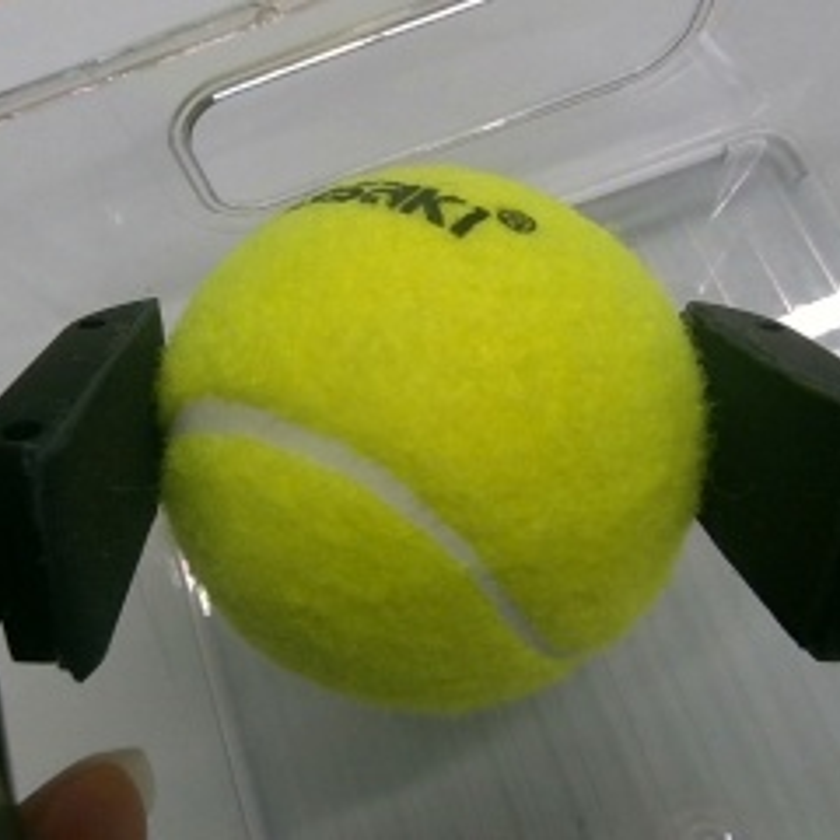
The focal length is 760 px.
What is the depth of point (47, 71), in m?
0.20
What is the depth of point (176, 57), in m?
0.19
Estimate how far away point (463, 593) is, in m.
0.08
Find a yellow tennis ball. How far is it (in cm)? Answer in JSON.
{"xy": [435, 428], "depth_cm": 7.6}
